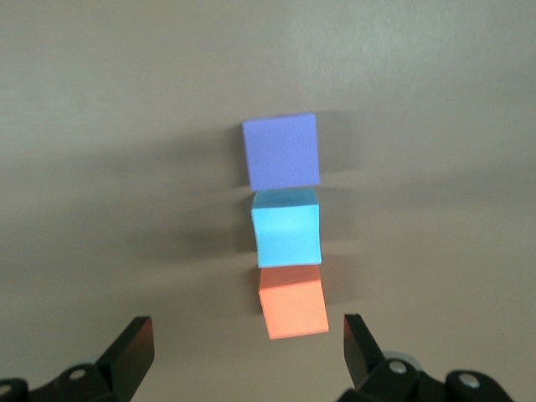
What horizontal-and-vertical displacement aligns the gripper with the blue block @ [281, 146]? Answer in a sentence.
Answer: I'd say 22 millimetres to the right and 93 millimetres up.
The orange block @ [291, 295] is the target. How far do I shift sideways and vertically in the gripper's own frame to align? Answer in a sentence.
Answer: In the gripper's own frame, pointing the fingers straight at the orange block @ [291, 295] calls for a shift of 33 millimetres to the right and 51 millimetres down.
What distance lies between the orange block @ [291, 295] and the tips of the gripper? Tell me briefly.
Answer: Around 165 millimetres to the orange block @ [291, 295].
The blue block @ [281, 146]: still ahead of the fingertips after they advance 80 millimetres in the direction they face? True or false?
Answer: true
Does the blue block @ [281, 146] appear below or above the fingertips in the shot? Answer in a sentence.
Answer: The blue block @ [281, 146] appears above the fingertips in the shot.
